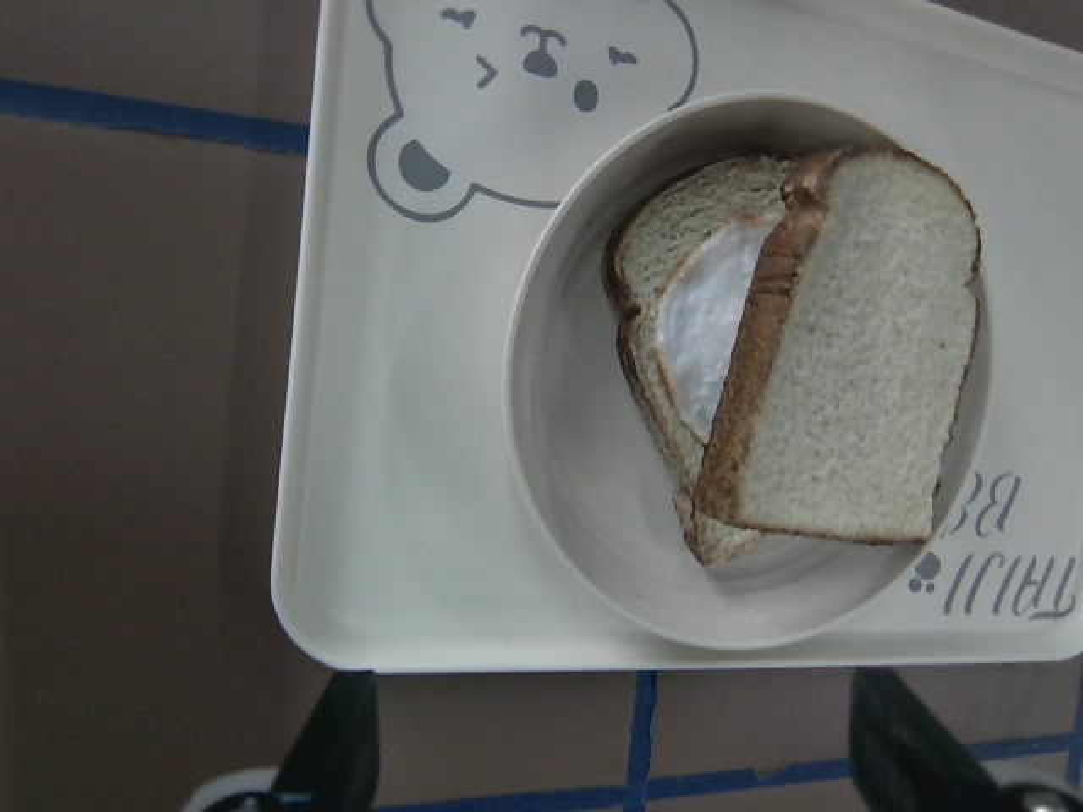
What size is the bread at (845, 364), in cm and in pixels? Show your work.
Real size ≈ 12.2 cm
Opposite edges: (807, 534), (894, 150)
Apparent size = sqrt((894 - 807)^2 + (534 - 150)^2) = 394 px
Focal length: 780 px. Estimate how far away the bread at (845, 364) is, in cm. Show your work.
Depth = focal length * real size / apparent size = 780 * 12.2 / 394 = 24.2 cm
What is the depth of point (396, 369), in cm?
26.3
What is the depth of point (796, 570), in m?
0.298
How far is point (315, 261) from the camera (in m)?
0.249
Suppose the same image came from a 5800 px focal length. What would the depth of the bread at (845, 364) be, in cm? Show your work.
Depth = focal length * real size / apparent size = 5800 * 12.2 / 394 = 179.6 cm
